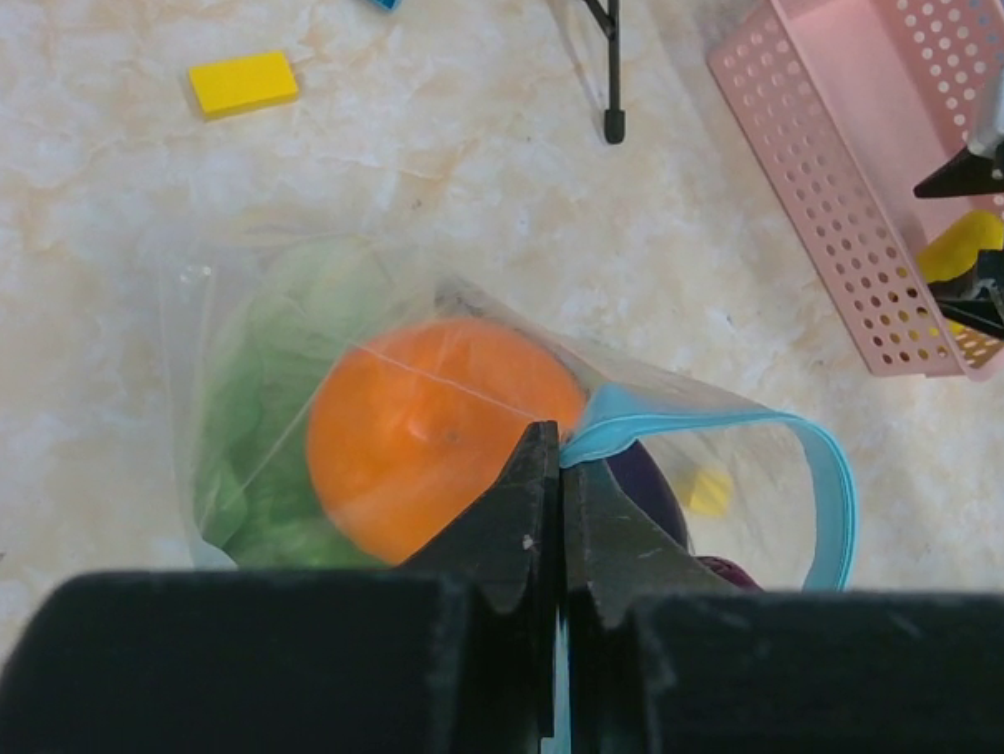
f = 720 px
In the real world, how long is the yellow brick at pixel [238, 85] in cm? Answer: 5.0 centimeters or so.
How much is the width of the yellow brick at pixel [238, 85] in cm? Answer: Something like 2.8 centimeters.
